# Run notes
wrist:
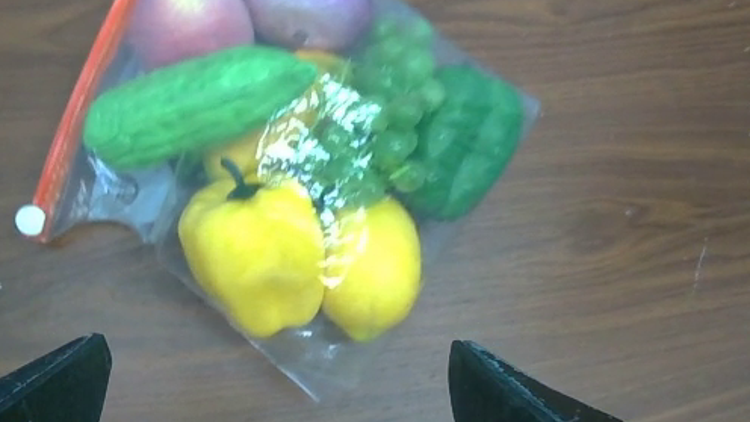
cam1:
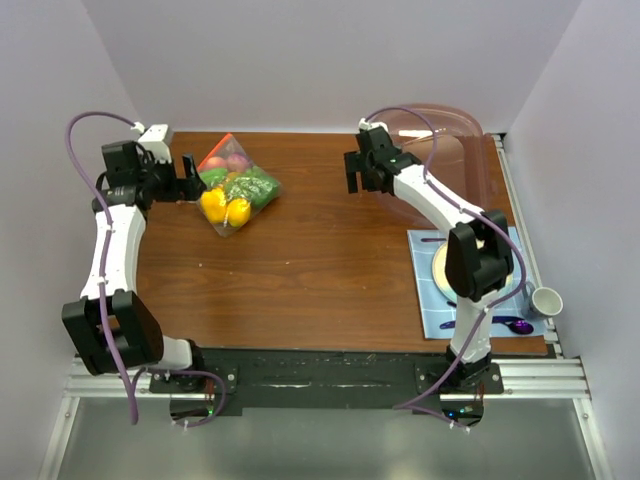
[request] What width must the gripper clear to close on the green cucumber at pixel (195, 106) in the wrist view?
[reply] 4.5 centimeters.
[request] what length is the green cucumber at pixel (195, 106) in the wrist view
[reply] 12.7 centimeters.
